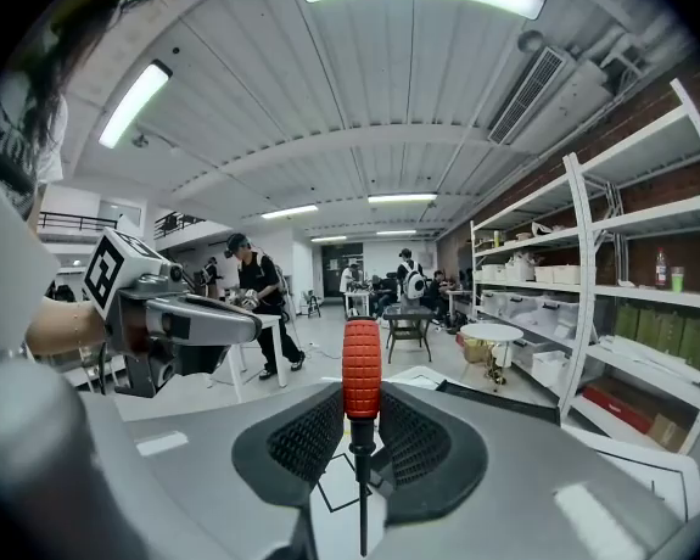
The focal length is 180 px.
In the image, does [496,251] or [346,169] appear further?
[346,169]

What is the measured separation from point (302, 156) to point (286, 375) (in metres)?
2.98

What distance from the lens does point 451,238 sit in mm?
5196

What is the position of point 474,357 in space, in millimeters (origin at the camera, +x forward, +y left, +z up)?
(1965, -1602, -991)

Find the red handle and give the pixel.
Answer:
[363,369]

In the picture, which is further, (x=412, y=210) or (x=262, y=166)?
(x=412, y=210)

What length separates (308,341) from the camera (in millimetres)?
3160

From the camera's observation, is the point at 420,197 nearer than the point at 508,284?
No

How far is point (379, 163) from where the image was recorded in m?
2.67

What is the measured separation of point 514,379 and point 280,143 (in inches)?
157.86

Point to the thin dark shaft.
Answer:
(363, 492)

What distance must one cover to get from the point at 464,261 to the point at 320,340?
3.40 meters

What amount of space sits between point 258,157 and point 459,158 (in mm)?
2945

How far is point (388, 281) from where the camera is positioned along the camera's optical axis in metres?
4.91

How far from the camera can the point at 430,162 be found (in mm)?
2523

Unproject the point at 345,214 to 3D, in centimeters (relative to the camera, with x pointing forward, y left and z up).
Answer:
(492.7, 14.4, 178.7)

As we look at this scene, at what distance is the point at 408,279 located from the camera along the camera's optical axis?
2865 mm

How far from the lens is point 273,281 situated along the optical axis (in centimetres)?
182.6

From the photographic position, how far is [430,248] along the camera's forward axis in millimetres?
5368
